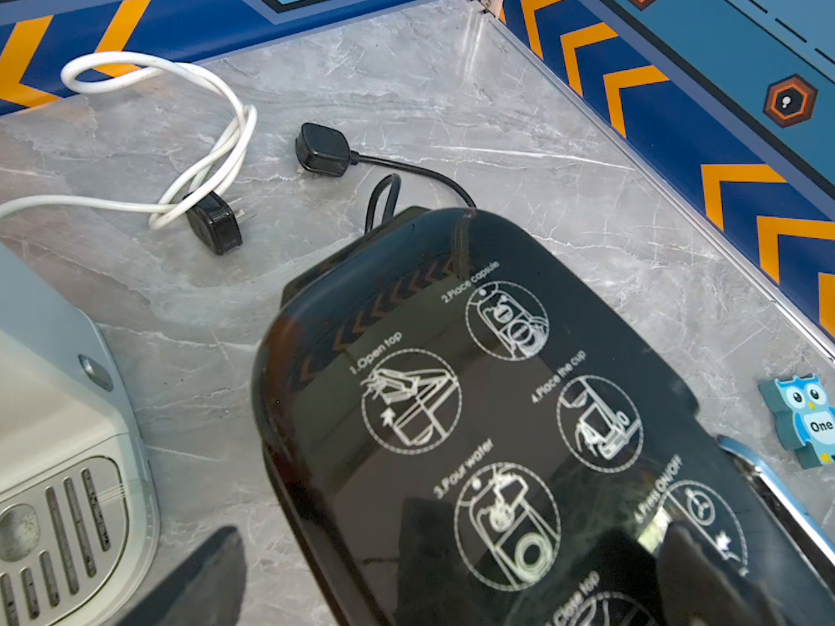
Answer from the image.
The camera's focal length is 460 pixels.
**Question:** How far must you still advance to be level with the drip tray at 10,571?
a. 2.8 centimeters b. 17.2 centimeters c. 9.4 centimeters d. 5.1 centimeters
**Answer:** c

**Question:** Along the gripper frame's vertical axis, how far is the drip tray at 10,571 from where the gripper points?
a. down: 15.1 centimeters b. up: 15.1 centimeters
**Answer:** a

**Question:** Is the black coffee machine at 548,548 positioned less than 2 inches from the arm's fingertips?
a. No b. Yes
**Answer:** b

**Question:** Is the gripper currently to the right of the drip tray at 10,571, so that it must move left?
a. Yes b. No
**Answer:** a

